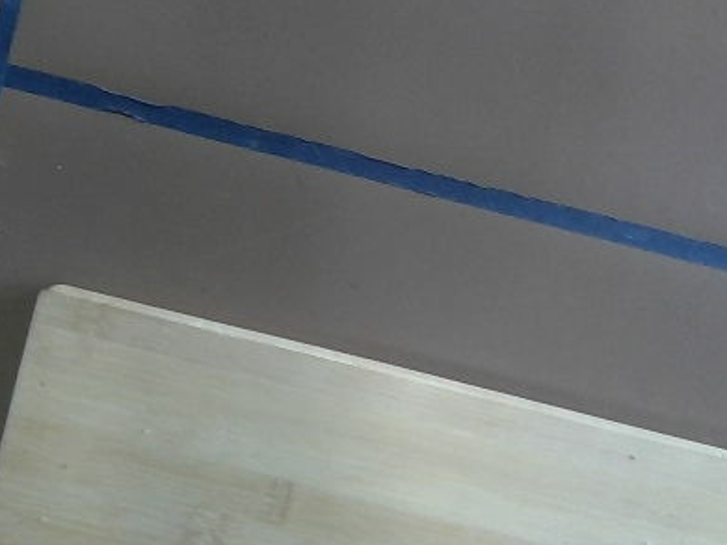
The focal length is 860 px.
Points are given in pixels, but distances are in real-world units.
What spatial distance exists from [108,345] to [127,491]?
6.1 cm

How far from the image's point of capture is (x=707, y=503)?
1.198ft

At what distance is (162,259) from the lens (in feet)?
1.21

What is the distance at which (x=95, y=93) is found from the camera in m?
0.36

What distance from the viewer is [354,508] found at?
14.38 inches

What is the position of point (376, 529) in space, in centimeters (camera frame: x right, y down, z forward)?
(0.6, 10.7, 36.6)

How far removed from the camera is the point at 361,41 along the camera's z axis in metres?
0.36

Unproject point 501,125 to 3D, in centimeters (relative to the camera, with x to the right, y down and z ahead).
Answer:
(5.9, -6.3, 36.4)

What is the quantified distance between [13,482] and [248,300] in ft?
0.39

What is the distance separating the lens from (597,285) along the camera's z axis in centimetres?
37.0

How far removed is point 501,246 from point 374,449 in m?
0.10

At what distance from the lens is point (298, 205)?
36.7 cm

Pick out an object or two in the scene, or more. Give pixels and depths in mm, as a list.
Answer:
- bamboo cutting board (380, 521): 366 mm

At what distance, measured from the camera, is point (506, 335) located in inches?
14.64

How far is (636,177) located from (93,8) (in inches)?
9.55
